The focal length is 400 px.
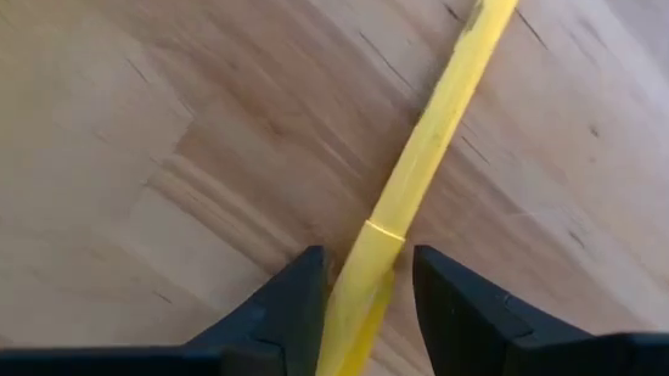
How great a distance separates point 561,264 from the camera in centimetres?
12.3

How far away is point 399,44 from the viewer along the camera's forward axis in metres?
0.101

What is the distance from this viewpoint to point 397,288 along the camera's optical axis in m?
0.113

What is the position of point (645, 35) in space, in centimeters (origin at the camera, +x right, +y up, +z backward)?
(8.9, 4.4, -11.3)

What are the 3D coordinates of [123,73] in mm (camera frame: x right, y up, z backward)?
(-48, 26, -90)

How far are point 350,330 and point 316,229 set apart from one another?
30 millimetres

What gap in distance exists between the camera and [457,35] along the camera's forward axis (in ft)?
0.338

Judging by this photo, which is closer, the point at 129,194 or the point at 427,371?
the point at 129,194

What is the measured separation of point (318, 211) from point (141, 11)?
6.2 cm

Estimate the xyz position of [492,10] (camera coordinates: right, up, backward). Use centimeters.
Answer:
(4.0, 4.5, -10.0)

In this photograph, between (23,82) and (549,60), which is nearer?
(23,82)

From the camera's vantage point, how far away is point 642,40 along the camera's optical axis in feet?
0.372

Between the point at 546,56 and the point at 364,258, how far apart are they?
0.246 ft

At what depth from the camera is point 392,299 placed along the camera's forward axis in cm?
11.3

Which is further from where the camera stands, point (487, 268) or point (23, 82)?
point (487, 268)

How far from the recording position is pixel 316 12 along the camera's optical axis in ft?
0.313

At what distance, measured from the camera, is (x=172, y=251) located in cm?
9.9

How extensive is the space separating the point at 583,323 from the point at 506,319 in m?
0.088

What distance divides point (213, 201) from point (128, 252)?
2.5cm

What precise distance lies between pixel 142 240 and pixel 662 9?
15.6cm

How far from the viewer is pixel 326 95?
0.326 ft
